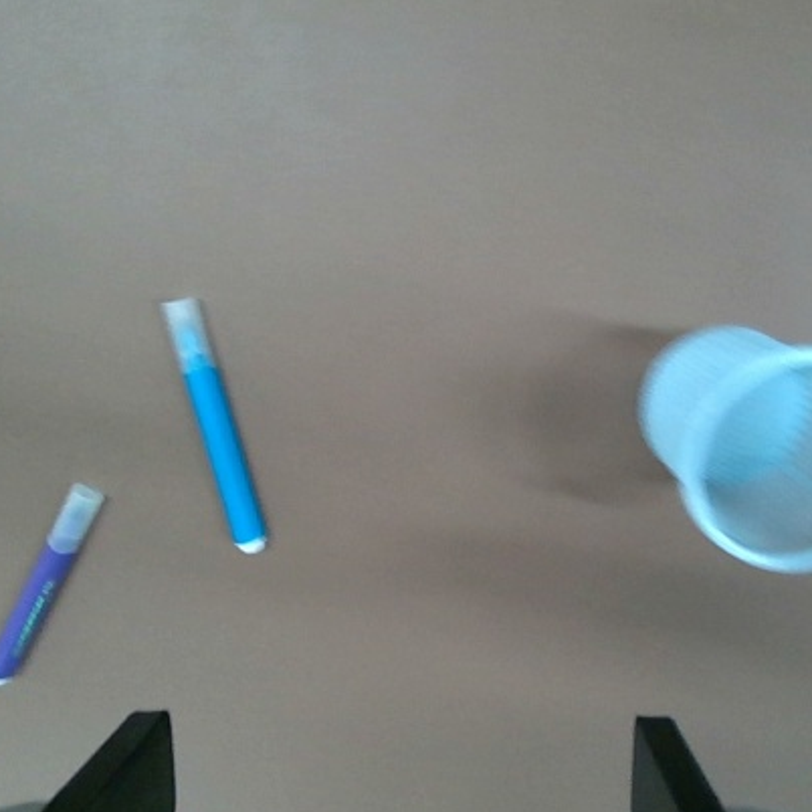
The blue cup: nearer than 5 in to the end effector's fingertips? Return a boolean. False
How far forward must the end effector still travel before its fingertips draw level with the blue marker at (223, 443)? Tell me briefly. About 9.4 in along the axis.
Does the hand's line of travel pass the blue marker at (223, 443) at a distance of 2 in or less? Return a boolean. False
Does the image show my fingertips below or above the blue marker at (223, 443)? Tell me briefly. In the image, the fingertips are below the blue marker at (223, 443).
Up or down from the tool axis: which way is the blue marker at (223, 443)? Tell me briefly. Shift up.
